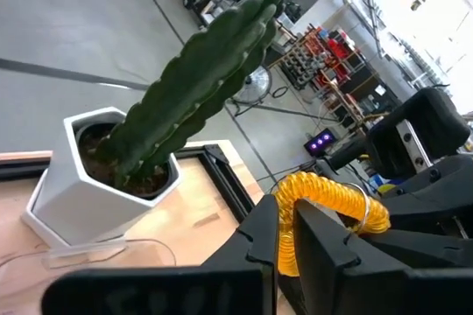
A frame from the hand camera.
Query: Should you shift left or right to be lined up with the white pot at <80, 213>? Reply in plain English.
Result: The white pot at <80, 213> lies to the gripper's left.
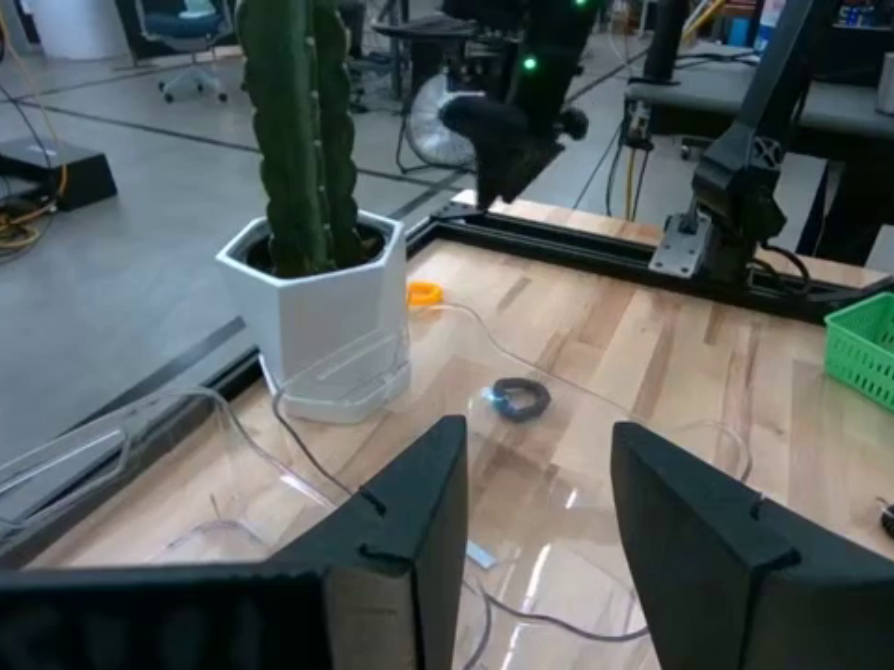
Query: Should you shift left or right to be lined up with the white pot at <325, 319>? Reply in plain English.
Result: The white pot at <325, 319> lies to the gripper's left.
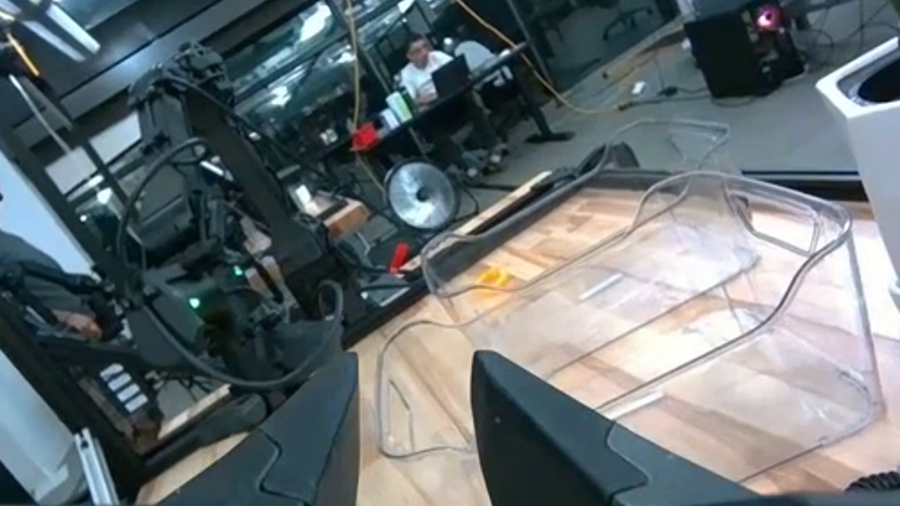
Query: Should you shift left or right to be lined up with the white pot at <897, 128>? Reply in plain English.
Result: The white pot at <897, 128> lies to the gripper's right.
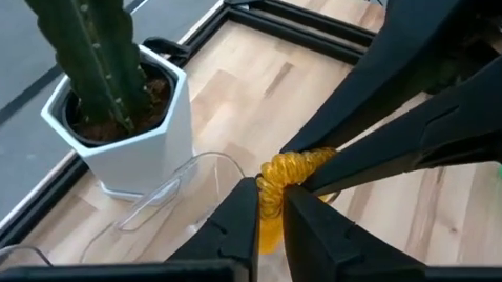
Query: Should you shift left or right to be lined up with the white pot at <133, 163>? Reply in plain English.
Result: The white pot at <133, 163> lies to the gripper's left.
